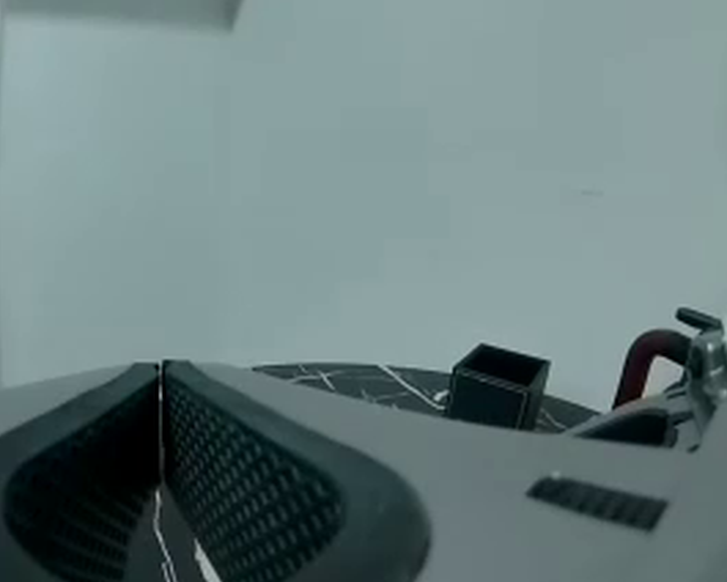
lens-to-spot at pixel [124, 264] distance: 54.4 in
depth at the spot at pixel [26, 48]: 34.8 in
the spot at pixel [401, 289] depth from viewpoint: 37.1 in
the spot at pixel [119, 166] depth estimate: 49.0 in
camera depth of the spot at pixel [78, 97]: 42.0 in
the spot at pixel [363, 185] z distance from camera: 38.5 in
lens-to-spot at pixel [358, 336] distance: 41.7 in
